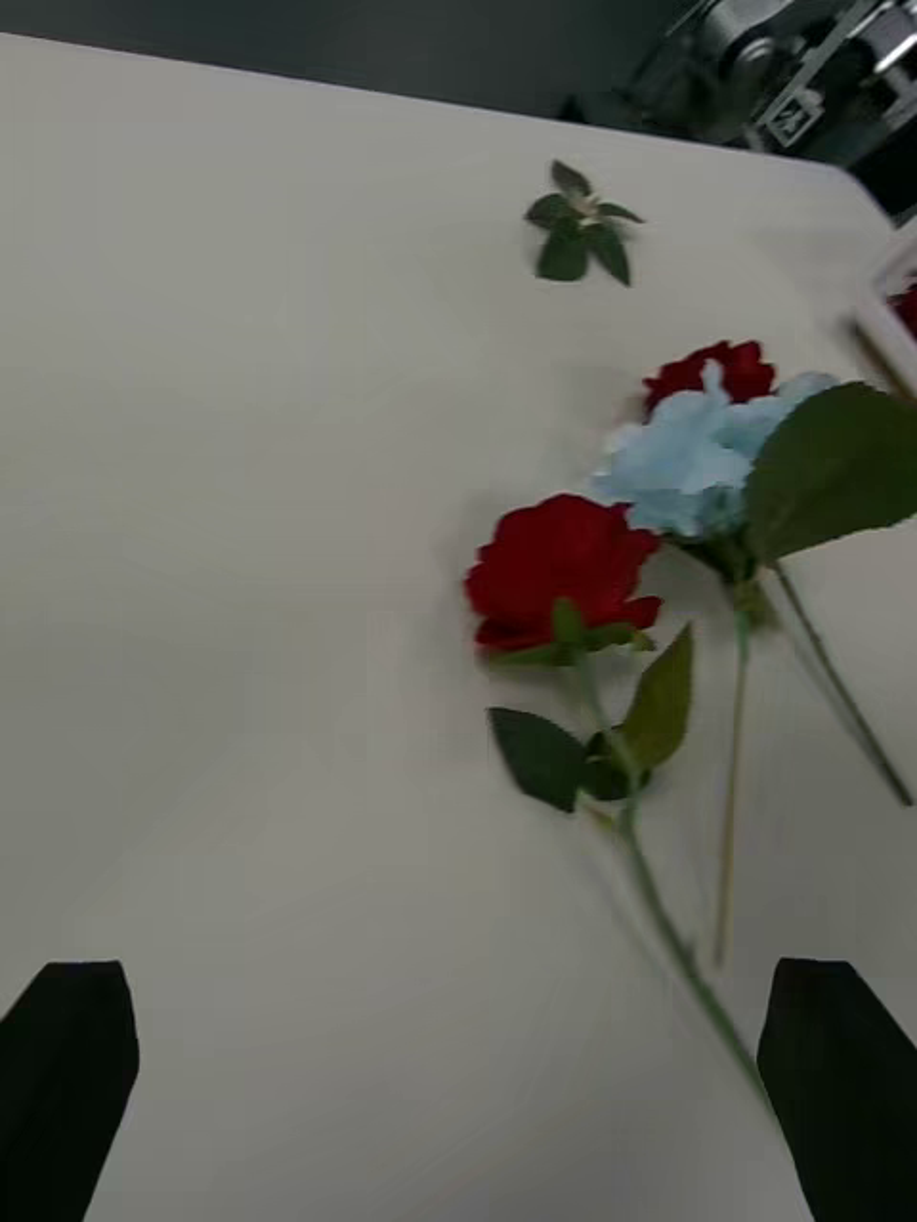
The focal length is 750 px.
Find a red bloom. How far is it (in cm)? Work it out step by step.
Pixel: (516, 583)
Edge pixels: (467, 585), (649, 553)
Size in the image = √((649 - 467)² + (585 - 553)²) = 185 px
True size ≈ 8.6 cm
Distance from the camera = focal length · true size / size in the image = 750 · 8.6 / 185 = 34.9 cm
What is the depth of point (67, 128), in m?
0.37
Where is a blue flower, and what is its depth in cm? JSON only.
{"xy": [692, 464], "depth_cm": 36.7}
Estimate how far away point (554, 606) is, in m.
0.32
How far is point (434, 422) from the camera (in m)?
0.40
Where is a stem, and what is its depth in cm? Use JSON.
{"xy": [874, 749], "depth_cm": 46.1}
